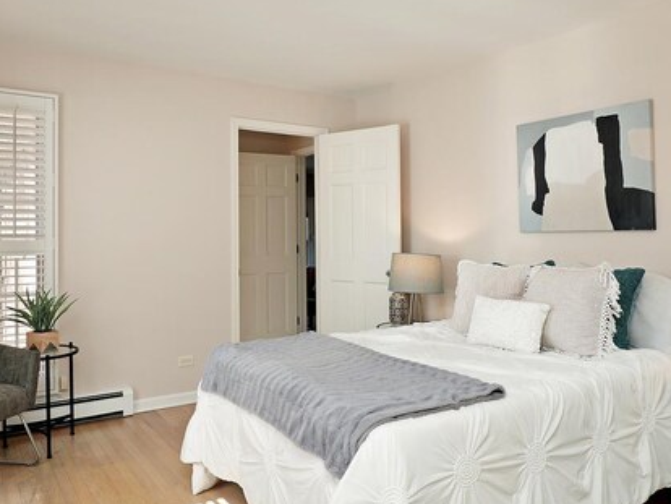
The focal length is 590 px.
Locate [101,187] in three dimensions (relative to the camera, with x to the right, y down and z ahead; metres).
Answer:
(-1.66, -0.46, 4.05)

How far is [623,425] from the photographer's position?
8.31 feet

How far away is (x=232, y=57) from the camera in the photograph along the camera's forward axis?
405cm

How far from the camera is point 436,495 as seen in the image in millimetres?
1936

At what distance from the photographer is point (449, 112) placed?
4436 mm

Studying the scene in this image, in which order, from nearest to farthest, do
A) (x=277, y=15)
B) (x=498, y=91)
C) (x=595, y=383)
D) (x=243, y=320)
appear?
(x=595, y=383)
(x=277, y=15)
(x=498, y=91)
(x=243, y=320)

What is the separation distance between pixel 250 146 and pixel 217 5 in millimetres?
2876

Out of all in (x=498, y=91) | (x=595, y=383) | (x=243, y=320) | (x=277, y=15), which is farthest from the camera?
(x=243, y=320)

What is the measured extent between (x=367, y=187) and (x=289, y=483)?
296 centimetres

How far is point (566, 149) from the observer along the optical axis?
11.9 feet

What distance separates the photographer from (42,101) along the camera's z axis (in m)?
3.79

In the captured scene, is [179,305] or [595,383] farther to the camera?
[179,305]

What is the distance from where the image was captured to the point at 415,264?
4.22 m

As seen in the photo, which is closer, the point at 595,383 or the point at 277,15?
the point at 595,383

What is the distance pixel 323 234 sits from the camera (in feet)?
16.9

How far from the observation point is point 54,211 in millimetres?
3844

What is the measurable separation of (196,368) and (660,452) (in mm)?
3102

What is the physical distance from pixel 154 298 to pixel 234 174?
3.81 feet

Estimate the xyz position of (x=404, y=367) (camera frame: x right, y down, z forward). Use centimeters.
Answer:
(30, 51, 263)

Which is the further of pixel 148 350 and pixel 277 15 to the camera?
pixel 148 350

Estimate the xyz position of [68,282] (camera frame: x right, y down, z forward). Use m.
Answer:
(-1.83, 0.21, 3.94)

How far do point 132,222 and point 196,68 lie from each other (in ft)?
4.11

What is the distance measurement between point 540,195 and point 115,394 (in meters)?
3.16
